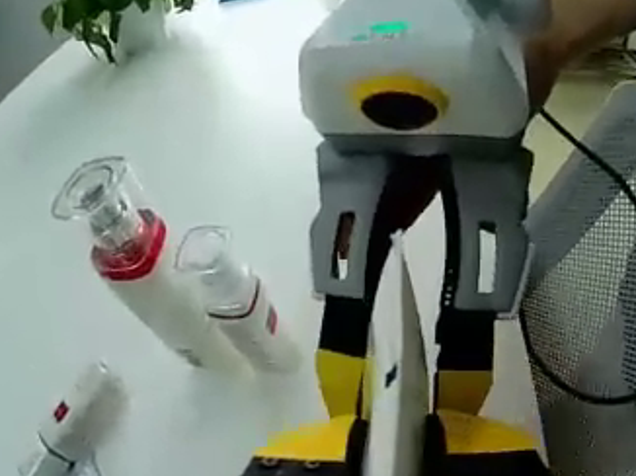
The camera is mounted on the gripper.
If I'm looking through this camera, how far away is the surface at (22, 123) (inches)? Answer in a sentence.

The depth is 28.2 inches.

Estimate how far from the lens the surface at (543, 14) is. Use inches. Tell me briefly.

Looks like 3.8 inches.

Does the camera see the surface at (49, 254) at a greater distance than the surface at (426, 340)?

yes

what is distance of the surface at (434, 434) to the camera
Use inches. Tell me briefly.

Somewhere near 3.9 inches.

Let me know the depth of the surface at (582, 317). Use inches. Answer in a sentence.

That's 9.8 inches.

